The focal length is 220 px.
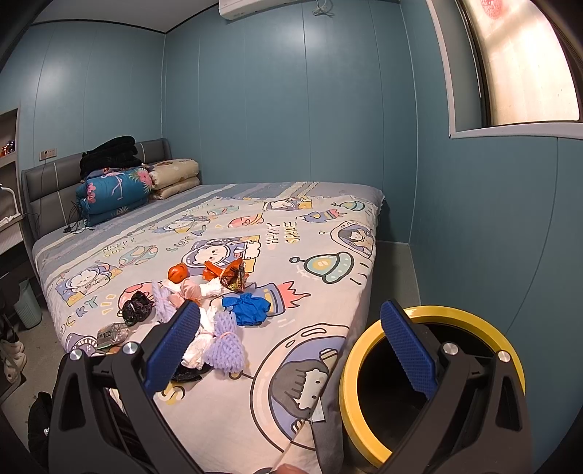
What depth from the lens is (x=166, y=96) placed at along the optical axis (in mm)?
2015

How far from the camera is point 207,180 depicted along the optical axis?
2.22 meters

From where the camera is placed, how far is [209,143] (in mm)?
2053

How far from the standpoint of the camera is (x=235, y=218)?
1.01m

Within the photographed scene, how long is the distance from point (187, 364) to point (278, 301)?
0.778ft

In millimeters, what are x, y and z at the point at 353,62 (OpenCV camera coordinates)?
(493, -1372, 1316)

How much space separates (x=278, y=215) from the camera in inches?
39.36

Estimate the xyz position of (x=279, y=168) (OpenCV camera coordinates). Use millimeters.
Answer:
(-106, -595, 1901)

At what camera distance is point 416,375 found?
2.77 inches

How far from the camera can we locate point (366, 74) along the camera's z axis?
4.350 ft

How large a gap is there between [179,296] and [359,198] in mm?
1033

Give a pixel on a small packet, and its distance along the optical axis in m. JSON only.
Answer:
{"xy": [111, 333], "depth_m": 0.288}

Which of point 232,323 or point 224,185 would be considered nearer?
point 232,323

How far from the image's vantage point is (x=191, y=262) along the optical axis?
64.6cm

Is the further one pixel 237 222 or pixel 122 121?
pixel 122 121

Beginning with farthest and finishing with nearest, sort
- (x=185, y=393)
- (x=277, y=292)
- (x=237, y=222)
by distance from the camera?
(x=237, y=222)
(x=277, y=292)
(x=185, y=393)

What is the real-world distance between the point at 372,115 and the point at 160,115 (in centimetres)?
242.4

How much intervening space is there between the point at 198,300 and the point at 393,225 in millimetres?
1657
